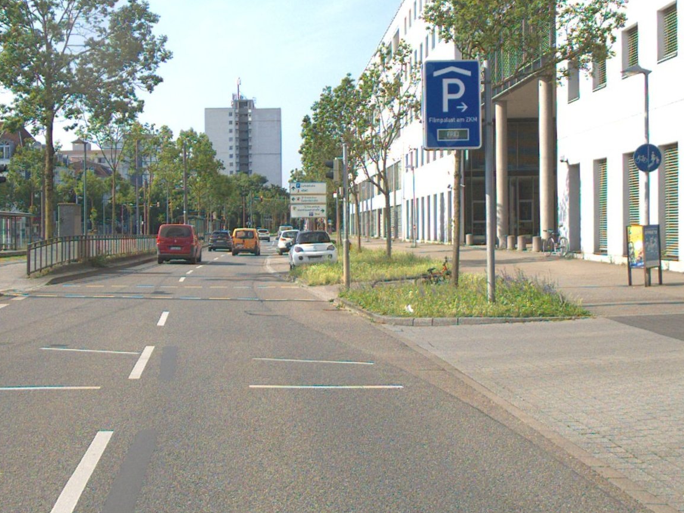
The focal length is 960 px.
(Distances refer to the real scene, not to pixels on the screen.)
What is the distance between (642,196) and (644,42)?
4.44 m

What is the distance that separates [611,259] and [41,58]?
61.6ft

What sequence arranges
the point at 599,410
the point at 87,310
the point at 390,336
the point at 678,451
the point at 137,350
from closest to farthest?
the point at 678,451
the point at 599,410
the point at 137,350
the point at 390,336
the point at 87,310

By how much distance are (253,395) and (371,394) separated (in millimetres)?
1145

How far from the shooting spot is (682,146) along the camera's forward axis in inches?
990

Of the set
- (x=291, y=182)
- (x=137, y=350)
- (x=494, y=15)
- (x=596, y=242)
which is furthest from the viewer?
(x=291, y=182)

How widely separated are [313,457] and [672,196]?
2213 cm

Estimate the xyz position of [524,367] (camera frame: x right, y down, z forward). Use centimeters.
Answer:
(206, 121, 1117)

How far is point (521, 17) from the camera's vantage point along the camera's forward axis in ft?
66.8

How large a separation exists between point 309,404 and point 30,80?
31.1 m

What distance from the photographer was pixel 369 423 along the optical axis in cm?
799

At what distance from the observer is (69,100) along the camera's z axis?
30.1 metres

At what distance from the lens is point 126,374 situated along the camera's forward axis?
34.4 ft

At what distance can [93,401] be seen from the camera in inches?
342

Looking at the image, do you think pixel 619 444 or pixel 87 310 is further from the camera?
pixel 87 310

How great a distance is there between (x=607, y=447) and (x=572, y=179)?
93.6 ft

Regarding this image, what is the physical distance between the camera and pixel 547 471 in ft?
21.3

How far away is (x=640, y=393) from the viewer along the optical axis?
9.48 m

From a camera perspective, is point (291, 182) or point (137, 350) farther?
point (291, 182)

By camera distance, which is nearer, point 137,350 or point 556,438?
point 556,438

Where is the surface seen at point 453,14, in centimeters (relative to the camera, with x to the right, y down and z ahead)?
(240, -497, 2087)

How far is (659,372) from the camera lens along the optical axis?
10.5m

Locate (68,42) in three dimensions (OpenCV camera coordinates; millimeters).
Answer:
(-9553, -7146, 32835)
